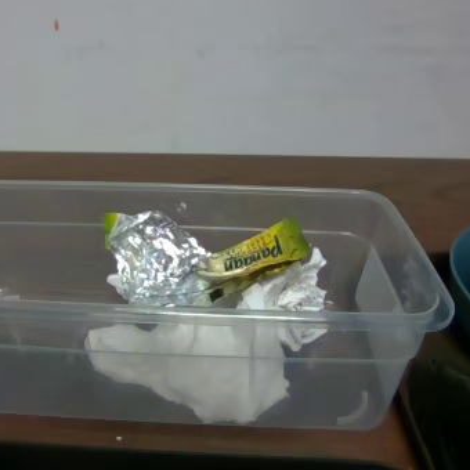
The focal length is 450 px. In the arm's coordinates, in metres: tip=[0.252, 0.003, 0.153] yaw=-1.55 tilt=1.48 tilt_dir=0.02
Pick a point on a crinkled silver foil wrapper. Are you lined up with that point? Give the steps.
Crinkled silver foil wrapper: pixel (161, 255)
Going straight down, the gripper lands: below the picture
Offset right in the picture ≈ -0.024 m
Offset up in the picture ≈ 0.195 m
Picture right, in the arm's axes = (cos(yaw), sin(yaw)) = (cos(-1.55), sin(-1.55)) = (0.021, -1.000)
Picture up, in the arm's axes = (-sin(yaw), cos(yaw)) = (1.000, 0.021)
Move = offset right × picture right + offset up × picture up = -0.024 × (0.021, -1.000) + 0.195 × (1.000, 0.021) = (0.194, 0.028) m
New position = tip + move = (0.252, 0.003) + (0.194, 0.028) = (0.446, 0.031) m
Length of the move = √(0.194² + 0.028²) = 0.196 m
Lined up (within 0.02 m)? 0.196 ≥ 0.02, so no
